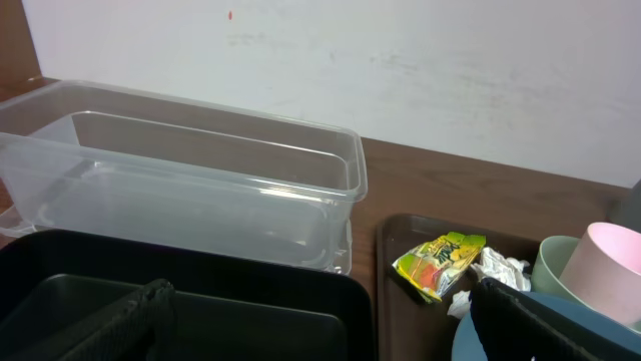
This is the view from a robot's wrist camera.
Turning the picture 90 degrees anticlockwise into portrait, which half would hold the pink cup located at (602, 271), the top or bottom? top
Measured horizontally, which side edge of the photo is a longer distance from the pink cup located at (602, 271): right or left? left
